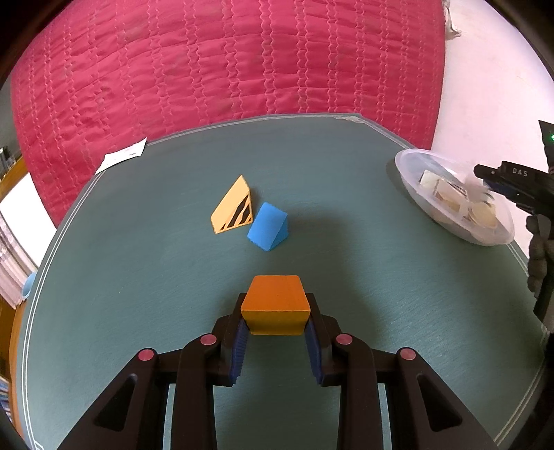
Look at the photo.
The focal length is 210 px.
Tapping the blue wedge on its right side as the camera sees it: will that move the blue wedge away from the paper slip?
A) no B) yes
A

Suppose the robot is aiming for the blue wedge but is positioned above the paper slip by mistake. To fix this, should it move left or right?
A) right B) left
A

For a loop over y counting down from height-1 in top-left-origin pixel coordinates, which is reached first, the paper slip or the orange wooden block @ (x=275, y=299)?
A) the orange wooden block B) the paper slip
A

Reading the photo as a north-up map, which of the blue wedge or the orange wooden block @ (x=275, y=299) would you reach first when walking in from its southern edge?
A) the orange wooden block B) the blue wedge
A

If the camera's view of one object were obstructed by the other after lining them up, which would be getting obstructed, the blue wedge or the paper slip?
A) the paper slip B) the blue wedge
A

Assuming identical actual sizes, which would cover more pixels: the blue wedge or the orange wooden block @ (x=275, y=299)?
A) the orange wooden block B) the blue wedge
A

